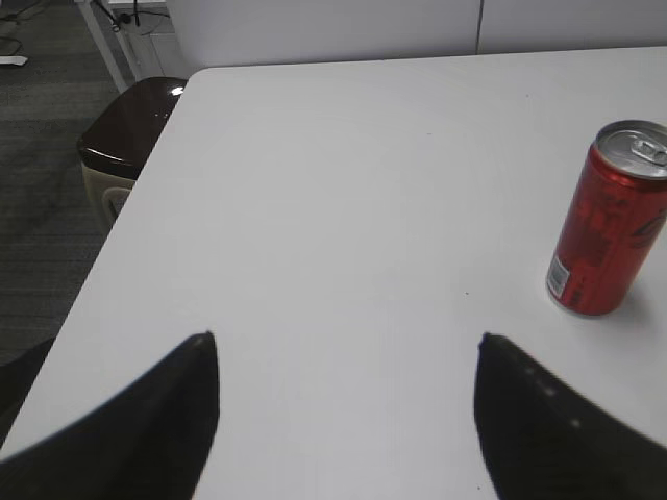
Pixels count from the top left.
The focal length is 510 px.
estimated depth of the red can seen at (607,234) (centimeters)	32.5
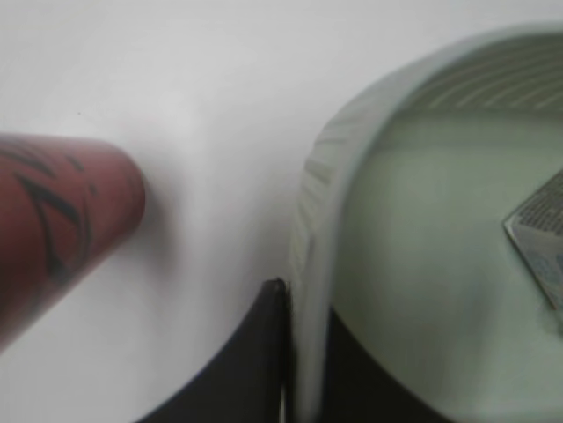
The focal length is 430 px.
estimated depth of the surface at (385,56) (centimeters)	20.2
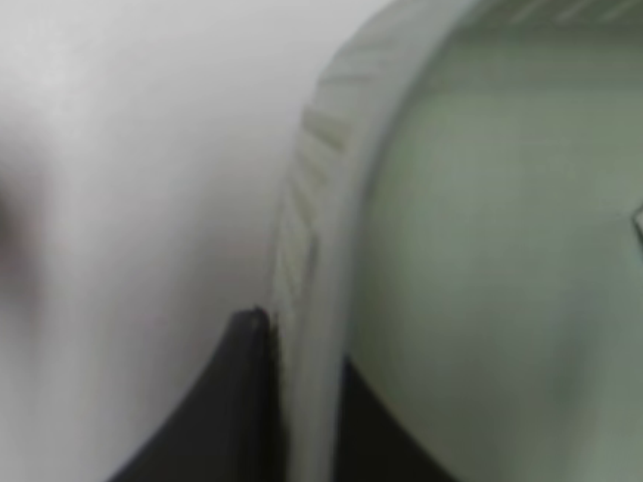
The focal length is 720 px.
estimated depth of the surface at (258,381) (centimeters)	9.7
